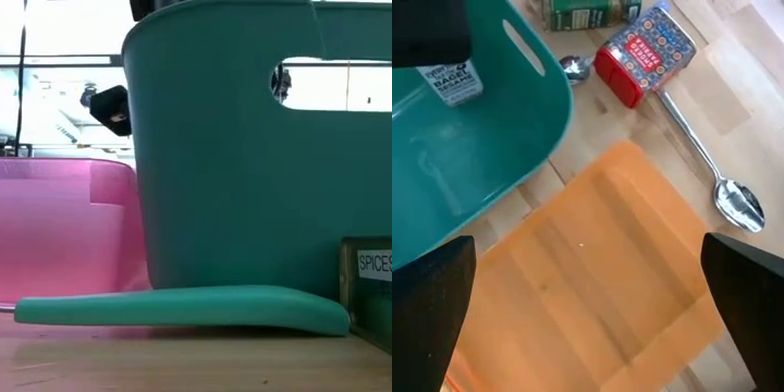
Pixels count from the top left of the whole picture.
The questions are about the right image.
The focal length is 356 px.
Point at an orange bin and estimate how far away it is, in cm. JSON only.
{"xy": [599, 273], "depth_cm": 37.0}
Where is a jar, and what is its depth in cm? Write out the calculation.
Position in the image: (452, 81)
Endpoints: (432, 89), (474, 68)
Apparent span = sqrt((474 - 432)^2 + (89 - 68)^2) = 47 px
Physical span: about 4.2 cm
Distance = focal length * physical span / apparent span = 356 * 4.2 / 47 = 31.8 cm
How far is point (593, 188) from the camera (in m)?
0.382
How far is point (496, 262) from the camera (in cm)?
36.9
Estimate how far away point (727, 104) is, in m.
0.399
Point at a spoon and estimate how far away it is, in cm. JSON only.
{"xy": [724, 190], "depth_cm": 37.1}
